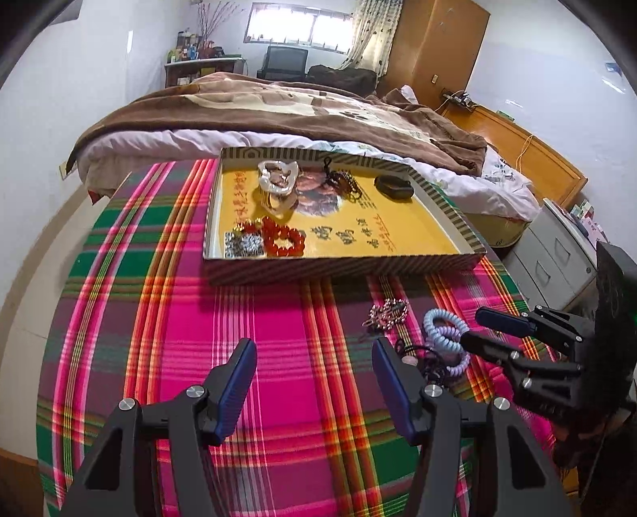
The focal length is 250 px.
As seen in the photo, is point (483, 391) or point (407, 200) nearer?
point (483, 391)

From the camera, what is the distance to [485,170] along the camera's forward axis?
100.7 centimetres

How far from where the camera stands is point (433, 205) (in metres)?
0.36

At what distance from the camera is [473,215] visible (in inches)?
31.44

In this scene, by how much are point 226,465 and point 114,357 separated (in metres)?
0.12

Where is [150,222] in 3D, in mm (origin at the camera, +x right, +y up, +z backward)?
(-191, 45, -232)

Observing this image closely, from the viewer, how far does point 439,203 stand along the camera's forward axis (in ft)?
1.16

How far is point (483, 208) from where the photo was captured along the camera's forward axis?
784 mm

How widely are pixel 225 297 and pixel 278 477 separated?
0.14 m

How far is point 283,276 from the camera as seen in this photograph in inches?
8.04

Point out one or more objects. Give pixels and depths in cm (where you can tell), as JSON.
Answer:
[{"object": "plaid cloth", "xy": [279, 326], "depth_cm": 18.4}, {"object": "red bead bracelet", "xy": [284, 238]}, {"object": "wardrobe", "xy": [440, 49]}, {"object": "grey drawer cabinet", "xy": [552, 258]}, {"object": "yellow-bottomed box lid", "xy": [436, 256], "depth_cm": 23.6}, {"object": "brown blanket", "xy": [279, 105], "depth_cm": 88.0}]

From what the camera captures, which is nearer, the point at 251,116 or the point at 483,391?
the point at 483,391

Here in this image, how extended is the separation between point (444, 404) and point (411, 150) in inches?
37.65

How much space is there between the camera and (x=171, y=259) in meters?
0.20

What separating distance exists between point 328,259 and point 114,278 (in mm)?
202

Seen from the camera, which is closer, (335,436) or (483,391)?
(335,436)

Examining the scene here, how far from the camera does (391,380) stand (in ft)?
0.28

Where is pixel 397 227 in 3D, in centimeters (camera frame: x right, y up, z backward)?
(10.3, 4.1, -31.0)
